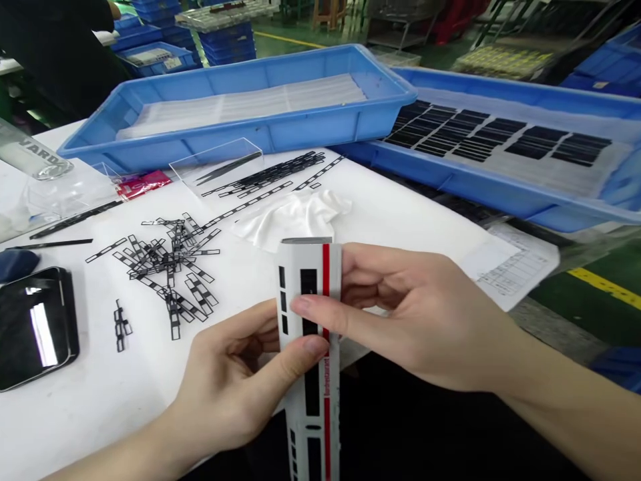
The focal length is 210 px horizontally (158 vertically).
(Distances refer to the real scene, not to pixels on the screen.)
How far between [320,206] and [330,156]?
157 millimetres

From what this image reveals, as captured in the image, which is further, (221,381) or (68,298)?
(68,298)

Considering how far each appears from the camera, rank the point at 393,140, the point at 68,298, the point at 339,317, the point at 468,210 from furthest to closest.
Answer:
the point at 393,140, the point at 468,210, the point at 68,298, the point at 339,317

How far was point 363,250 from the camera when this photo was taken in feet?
0.409

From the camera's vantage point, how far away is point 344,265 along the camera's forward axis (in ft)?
0.418

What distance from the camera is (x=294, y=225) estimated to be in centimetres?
27.6

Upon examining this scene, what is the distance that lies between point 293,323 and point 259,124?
34.6cm

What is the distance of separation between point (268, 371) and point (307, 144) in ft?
1.288

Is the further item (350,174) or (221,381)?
(350,174)

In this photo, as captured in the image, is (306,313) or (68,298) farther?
(68,298)

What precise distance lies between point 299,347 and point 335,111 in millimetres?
370

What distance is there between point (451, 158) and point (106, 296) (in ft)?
2.176

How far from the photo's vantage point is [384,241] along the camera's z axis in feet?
0.891

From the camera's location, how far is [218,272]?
23.2cm

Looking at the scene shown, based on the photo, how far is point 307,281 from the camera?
12.7cm

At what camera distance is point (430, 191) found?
1.538 feet

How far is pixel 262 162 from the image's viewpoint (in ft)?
1.111

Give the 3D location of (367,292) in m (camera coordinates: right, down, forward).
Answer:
(0.030, 0.047, 0.150)

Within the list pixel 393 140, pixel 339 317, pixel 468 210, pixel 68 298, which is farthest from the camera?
pixel 393 140

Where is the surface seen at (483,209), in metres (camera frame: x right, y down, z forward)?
(0.286, -0.074, 0.443)

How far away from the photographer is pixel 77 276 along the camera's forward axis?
237mm

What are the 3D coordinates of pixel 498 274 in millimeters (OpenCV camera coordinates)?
(266, 70, 379)

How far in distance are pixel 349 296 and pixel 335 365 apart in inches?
2.50
